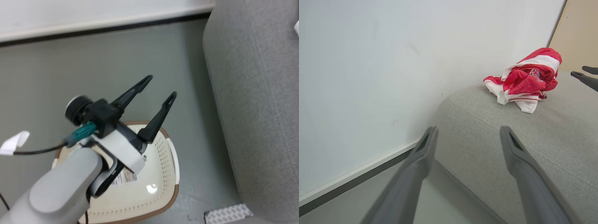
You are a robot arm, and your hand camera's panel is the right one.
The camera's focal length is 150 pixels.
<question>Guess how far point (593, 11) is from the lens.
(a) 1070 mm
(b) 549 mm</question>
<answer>a</answer>
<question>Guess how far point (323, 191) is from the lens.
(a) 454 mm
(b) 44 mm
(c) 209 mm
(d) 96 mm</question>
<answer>a</answer>
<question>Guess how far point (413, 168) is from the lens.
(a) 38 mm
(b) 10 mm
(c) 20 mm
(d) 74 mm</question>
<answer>d</answer>
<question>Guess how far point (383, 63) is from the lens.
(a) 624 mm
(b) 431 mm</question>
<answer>b</answer>
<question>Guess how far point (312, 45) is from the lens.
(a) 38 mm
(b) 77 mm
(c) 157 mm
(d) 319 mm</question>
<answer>d</answer>
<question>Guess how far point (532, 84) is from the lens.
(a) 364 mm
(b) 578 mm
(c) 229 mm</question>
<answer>a</answer>
